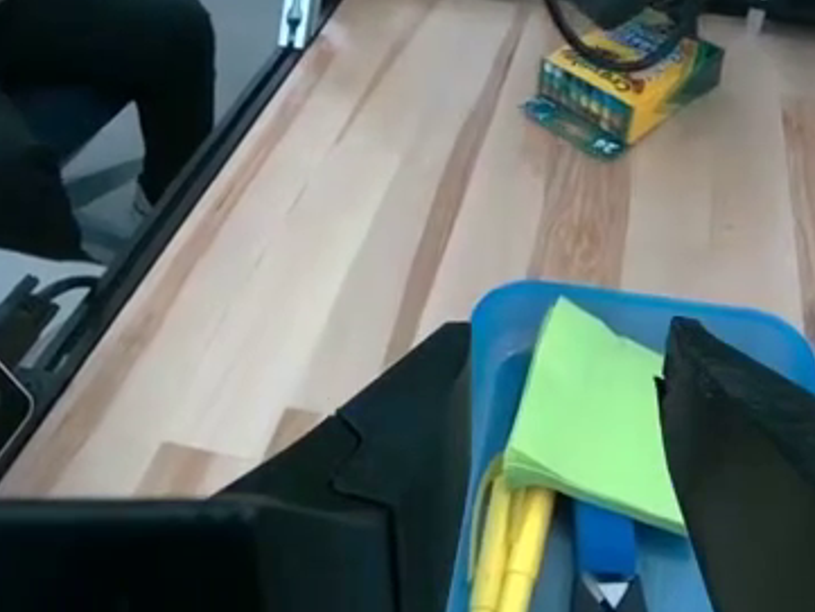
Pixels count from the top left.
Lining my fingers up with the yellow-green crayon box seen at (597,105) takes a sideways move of 4.7 cm right.
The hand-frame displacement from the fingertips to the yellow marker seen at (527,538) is 0.0 cm left, 13.9 cm down and 11.0 cm forward.
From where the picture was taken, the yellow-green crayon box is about 43.3 cm away.
